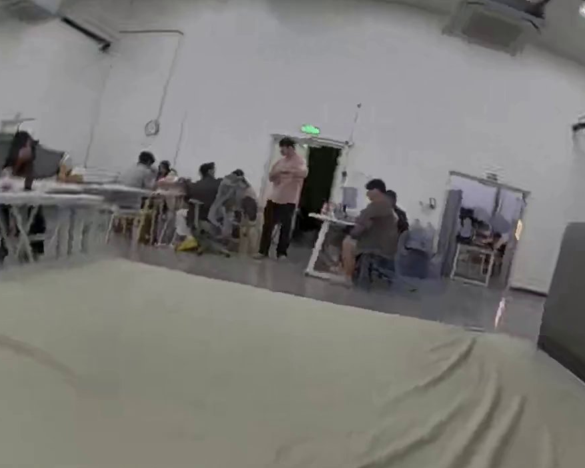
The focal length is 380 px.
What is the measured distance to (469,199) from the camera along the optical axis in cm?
682.2

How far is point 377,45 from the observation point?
276.13 inches

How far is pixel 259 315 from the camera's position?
1150 millimetres

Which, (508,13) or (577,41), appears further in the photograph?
(577,41)

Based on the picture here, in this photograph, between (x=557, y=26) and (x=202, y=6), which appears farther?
(x=202, y=6)

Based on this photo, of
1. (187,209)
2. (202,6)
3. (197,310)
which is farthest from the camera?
(202,6)

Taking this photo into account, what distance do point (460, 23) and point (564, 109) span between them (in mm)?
4397

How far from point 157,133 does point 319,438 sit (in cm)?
828.8

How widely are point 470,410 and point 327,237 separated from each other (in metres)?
4.163

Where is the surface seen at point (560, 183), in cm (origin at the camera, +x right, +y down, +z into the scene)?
(528.1, -122.7, 630.5)

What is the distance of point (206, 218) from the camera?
5.022 meters

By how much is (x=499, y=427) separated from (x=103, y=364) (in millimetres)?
769

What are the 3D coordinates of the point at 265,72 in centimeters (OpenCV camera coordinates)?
(-70.0, -324.8, 743.8)

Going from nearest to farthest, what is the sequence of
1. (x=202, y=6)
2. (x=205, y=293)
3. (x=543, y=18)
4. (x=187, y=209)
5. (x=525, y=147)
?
(x=205, y=293) → (x=543, y=18) → (x=187, y=209) → (x=525, y=147) → (x=202, y=6)

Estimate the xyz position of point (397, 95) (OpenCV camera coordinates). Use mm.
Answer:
(1874, -2747, 6969)

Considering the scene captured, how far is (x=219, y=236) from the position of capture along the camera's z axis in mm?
5078

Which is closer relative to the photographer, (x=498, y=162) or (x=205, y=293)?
(x=205, y=293)

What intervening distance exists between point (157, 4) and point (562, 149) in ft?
31.548

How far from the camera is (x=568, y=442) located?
1.619 feet

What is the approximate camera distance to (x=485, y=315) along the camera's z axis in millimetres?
4135

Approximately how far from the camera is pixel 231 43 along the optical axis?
756.0 cm

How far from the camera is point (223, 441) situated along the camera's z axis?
49.2 centimetres

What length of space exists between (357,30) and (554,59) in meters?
4.188
